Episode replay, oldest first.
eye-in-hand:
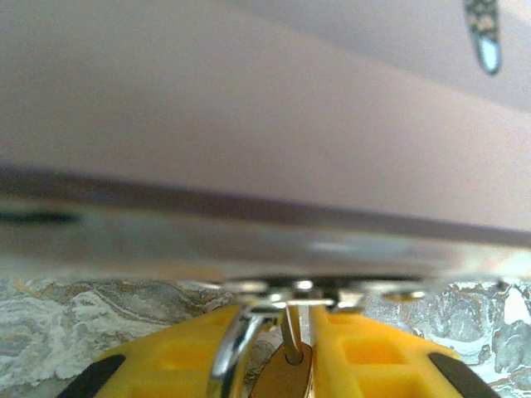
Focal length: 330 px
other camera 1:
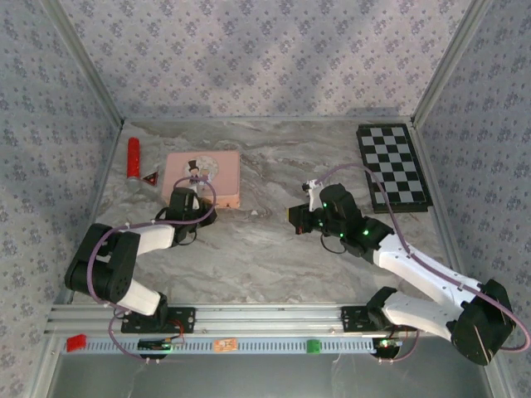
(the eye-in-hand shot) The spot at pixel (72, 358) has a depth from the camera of 8.3cm.
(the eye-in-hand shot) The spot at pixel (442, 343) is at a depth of 13.8cm.
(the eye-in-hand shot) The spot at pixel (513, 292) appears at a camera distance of 16.4cm.
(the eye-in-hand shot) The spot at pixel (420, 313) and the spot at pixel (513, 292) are 6.7cm apart.
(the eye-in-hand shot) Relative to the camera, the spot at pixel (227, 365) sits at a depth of 6.0cm.
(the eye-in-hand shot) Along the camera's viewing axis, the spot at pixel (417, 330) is 13.3cm out.
